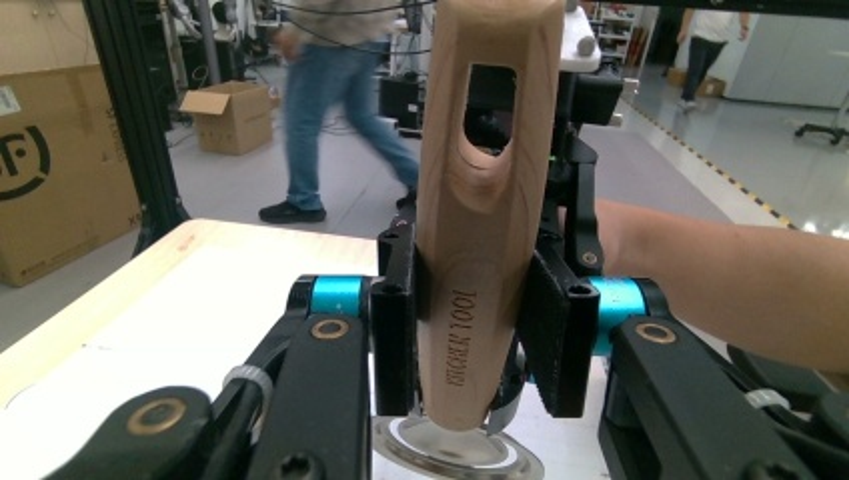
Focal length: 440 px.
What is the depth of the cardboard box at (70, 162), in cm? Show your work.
True size ≈ 67.5 cm
Edges: (70, 69), (70, 261)
Size in the image = 261 - 69 = 192 px
Depth = focal length · true size / size in the image = 440 · 67.5 / 192 = 154.7 cm
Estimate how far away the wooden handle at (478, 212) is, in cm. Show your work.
True size ≈ 2.4 cm
Edges: (417, 206), (537, 218)
Size in the image = √((537 - 417)² + (218 - 206)²) = 121 px
Depth = focal length · true size / size in the image = 440 · 2.4 / 121 = 8.7 cm
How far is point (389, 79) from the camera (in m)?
3.04
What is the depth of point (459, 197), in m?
0.08
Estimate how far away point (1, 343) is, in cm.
122.4
